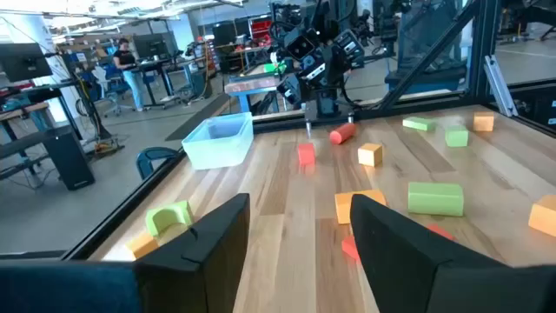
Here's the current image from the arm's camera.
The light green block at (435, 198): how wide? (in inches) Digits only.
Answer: 1.5
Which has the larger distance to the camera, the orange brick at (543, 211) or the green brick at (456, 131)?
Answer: green brick
